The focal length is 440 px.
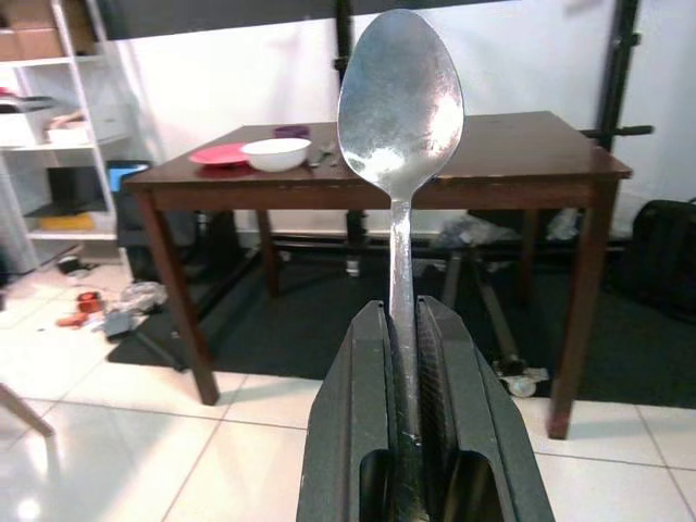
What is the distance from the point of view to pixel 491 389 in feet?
0.249

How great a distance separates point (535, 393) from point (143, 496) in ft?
3.128

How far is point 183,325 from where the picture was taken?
105.1 cm

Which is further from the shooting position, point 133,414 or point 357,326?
point 133,414

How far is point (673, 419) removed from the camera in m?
1.027

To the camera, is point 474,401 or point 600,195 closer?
point 474,401

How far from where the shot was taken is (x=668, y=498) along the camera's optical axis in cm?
86.5

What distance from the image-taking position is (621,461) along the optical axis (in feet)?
3.086

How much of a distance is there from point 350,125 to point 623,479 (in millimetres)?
1078

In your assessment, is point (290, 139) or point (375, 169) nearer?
point (375, 169)

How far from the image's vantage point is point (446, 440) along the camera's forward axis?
2.78 inches

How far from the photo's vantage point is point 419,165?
13.2 centimetres

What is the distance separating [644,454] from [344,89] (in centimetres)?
114.5

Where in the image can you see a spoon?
(399, 120)

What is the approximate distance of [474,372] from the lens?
0.252ft

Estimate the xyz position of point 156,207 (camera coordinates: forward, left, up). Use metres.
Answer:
(0.946, 0.415, 0.101)

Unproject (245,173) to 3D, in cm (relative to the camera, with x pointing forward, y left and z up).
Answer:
(92.4, 21.7, 16.9)

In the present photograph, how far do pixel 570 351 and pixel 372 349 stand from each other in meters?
0.940

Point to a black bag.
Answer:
(663, 245)
